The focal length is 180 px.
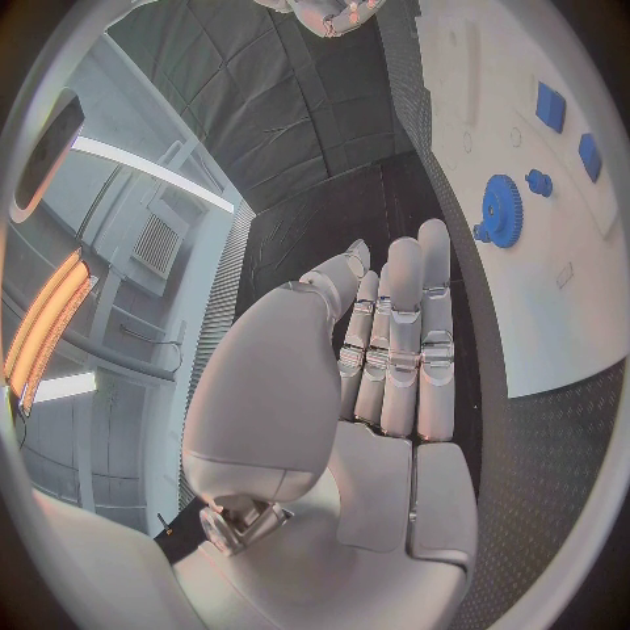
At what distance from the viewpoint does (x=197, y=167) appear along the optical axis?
6.004 feet

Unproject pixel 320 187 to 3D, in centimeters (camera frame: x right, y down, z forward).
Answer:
(1.6, -69.1, 106.5)

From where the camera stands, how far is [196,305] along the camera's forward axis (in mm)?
1476

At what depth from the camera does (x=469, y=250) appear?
0.207 meters

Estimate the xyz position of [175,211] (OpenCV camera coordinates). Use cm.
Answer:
(-171.8, -100.0, 157.3)

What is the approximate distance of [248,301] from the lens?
3.392 ft

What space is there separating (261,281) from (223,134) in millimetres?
888

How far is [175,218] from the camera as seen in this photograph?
1445 millimetres

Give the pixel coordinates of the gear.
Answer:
[498, 208]

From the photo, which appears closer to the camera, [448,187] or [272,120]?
[448,187]

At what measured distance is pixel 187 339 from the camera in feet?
4.588

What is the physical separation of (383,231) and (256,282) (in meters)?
0.763

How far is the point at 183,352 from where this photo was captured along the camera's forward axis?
4.503ft

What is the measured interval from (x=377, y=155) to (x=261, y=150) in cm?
77.9

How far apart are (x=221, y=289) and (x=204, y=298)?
380 millimetres

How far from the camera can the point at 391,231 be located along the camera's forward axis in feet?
2.540

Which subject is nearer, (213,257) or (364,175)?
(364,175)

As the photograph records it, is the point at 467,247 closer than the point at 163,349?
Yes
